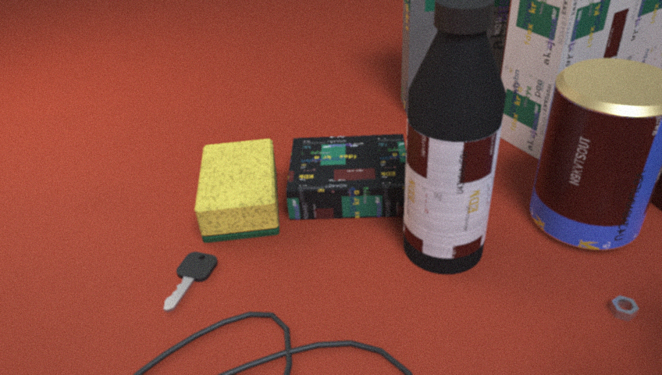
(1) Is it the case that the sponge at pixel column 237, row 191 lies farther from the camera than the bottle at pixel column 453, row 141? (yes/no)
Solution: Yes
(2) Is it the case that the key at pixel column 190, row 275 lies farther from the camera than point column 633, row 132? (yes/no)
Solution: Yes
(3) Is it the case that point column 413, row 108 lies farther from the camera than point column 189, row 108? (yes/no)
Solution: No
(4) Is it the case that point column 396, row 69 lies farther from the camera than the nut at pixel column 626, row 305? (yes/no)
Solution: Yes
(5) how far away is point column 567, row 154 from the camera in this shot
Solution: 34.6 centimetres, roughly.
